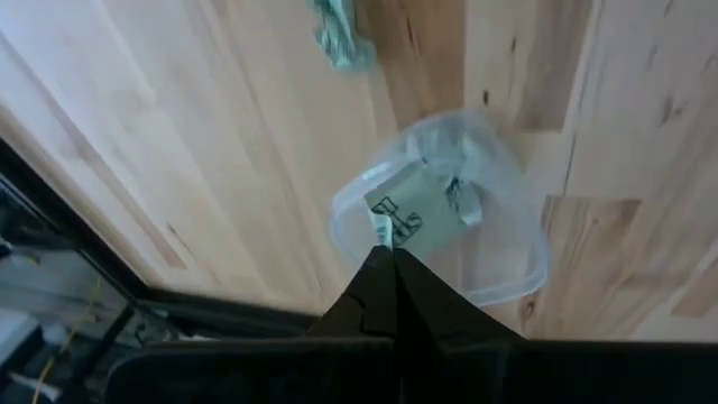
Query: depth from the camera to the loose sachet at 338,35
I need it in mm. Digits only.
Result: 157
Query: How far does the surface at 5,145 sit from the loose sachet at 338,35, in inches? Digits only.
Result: 12.6
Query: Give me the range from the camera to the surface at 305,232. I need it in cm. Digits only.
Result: 27.6
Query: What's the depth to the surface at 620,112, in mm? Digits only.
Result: 155
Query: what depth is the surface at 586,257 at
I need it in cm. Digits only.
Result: 21.7
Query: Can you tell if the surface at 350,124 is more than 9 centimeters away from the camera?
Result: yes
